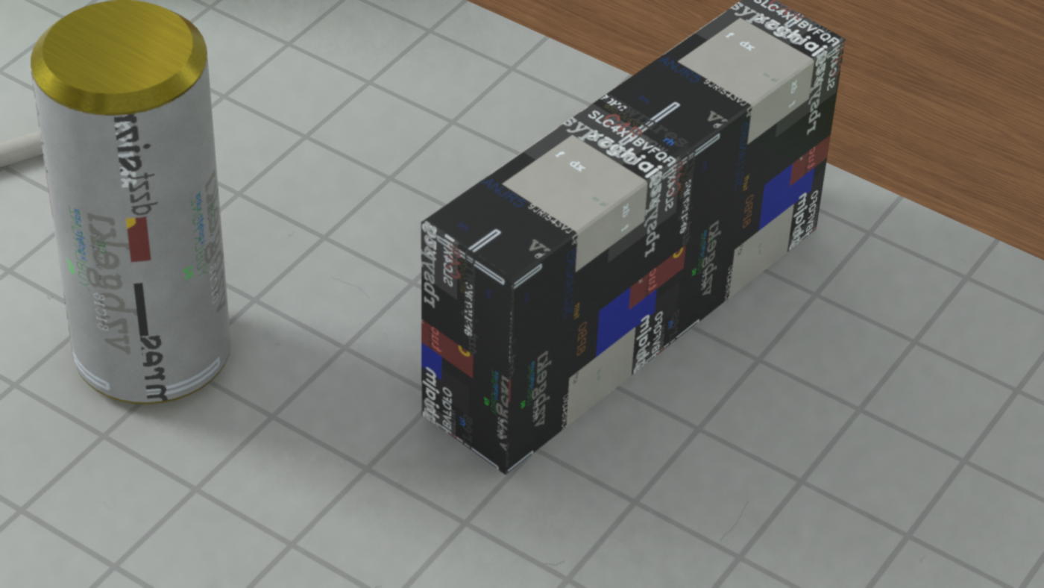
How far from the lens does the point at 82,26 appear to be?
741 millimetres

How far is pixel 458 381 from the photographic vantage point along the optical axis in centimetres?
78.4

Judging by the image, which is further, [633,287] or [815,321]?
[815,321]

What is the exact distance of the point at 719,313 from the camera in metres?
0.851

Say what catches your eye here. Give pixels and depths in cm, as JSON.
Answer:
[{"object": "box", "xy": [623, 228], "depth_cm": 76.9}]

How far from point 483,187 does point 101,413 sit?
155 mm

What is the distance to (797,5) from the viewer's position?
232.5 cm

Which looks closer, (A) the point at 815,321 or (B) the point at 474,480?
(B) the point at 474,480

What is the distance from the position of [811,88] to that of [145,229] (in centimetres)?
22.9

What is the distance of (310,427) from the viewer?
807 millimetres

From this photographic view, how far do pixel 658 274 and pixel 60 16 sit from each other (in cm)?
29.3

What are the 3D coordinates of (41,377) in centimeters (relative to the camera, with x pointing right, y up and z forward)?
(-16.2, -2.8, 82.0)

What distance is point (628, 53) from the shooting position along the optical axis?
7.437ft

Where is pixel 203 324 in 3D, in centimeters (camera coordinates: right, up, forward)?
(-10.4, -1.0, 79.6)

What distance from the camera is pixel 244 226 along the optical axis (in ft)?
2.873

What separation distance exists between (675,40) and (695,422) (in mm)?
1497

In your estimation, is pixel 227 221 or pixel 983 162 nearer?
pixel 227 221

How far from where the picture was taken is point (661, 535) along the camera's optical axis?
778 millimetres
